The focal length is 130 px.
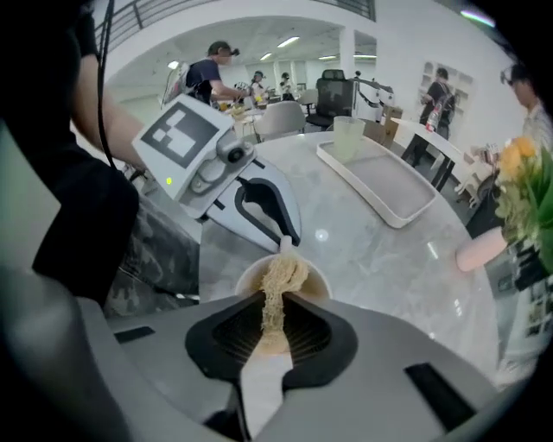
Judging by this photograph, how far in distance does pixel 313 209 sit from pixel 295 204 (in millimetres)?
120

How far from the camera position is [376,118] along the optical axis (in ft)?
5.88

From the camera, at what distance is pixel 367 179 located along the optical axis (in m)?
0.28

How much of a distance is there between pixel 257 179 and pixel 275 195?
27 millimetres

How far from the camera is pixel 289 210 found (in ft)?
0.48

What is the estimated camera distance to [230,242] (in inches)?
9.42

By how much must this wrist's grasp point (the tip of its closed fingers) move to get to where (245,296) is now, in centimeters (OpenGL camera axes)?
(-1.8, -0.6, 1.2)

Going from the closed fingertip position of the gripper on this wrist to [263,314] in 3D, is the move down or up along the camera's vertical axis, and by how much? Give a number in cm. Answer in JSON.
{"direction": "down", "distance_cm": 2.4}

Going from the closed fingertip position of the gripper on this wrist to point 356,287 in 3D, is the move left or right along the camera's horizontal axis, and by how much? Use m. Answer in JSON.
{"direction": "right", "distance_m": 0.130}

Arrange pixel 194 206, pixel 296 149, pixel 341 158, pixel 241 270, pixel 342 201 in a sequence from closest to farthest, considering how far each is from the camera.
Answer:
pixel 194 206, pixel 241 270, pixel 342 201, pixel 341 158, pixel 296 149

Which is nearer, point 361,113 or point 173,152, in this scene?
point 173,152

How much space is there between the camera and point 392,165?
0.30 m

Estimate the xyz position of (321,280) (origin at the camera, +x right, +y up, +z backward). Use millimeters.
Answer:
(39, -51, -104)

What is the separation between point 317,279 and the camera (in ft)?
0.35

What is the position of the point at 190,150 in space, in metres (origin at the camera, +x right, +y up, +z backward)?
(-0.070, 0.059, -0.087)

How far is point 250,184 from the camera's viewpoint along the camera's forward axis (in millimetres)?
142

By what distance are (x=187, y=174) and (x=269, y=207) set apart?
108 mm

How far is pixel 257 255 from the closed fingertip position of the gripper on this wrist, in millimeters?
115

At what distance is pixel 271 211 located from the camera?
174 millimetres

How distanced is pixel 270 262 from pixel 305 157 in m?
0.36

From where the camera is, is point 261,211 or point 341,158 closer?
point 261,211

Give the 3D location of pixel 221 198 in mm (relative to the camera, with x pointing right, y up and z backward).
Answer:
(-56, 25, -126)

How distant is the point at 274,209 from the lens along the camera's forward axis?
16.5cm

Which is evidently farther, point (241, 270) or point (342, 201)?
point (342, 201)

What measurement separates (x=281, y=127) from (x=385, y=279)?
3.790ft

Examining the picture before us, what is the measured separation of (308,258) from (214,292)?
0.543 feet

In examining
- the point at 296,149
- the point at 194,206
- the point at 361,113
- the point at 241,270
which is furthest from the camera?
the point at 361,113
